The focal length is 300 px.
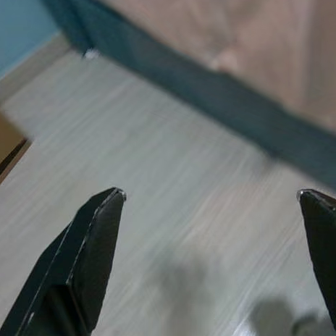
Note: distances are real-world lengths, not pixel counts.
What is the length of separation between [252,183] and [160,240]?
0.249m

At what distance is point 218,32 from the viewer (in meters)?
0.460

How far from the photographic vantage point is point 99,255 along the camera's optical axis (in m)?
0.086

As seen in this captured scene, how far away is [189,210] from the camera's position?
671 millimetres

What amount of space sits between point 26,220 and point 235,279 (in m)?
0.510

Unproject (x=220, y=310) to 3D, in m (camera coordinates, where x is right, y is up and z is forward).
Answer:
(0.098, -0.270, 0.548)

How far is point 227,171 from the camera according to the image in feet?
2.325

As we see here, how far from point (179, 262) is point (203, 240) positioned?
69 mm

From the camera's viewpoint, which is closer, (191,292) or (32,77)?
(191,292)

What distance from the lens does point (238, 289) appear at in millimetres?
561

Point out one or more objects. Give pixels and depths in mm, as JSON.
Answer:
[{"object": "floor", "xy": [177, 177], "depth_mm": 722}]

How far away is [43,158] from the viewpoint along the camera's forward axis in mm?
833

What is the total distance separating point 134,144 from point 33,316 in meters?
0.740

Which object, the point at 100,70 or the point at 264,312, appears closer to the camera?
the point at 264,312

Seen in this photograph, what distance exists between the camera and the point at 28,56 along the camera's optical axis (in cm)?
91.8

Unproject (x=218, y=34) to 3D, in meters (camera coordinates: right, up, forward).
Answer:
(0.082, 0.213, 0.462)

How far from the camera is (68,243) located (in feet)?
0.256

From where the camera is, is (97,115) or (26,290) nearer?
(26,290)
